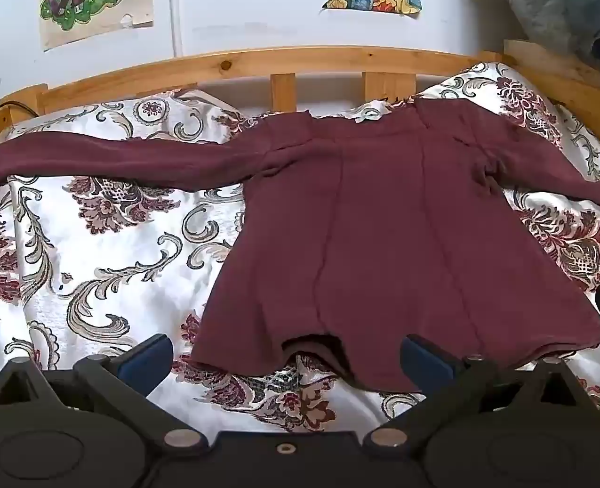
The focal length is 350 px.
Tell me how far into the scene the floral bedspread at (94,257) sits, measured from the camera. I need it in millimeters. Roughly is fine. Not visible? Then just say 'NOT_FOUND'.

318 millimetres.

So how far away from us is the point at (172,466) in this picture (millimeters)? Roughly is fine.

50 millimetres.

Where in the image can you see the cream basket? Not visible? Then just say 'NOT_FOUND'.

NOT_FOUND

